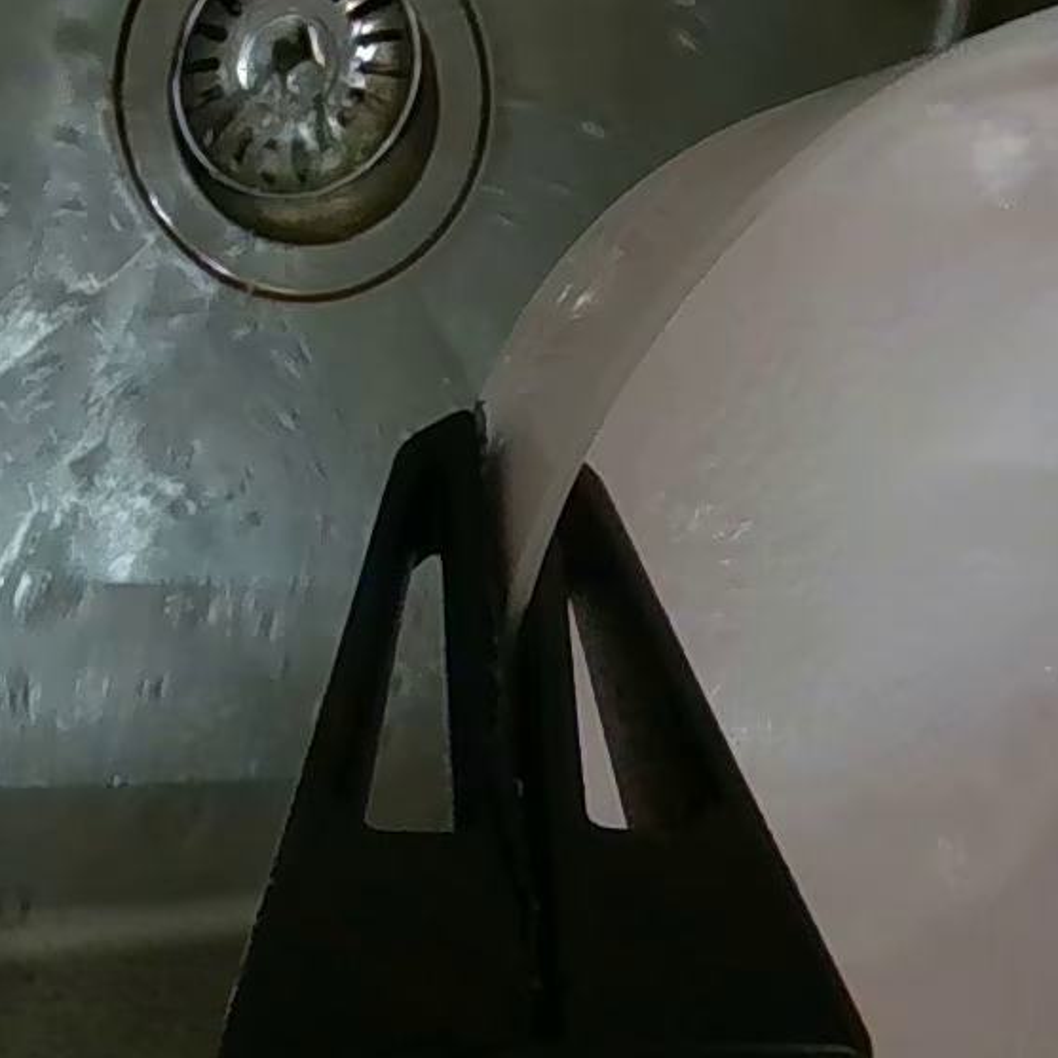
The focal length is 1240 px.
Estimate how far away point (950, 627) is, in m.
0.178
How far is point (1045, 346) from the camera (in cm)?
16.7
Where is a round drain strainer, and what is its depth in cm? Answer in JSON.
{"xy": [297, 59], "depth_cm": 36.3}
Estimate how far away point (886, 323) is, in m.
0.164
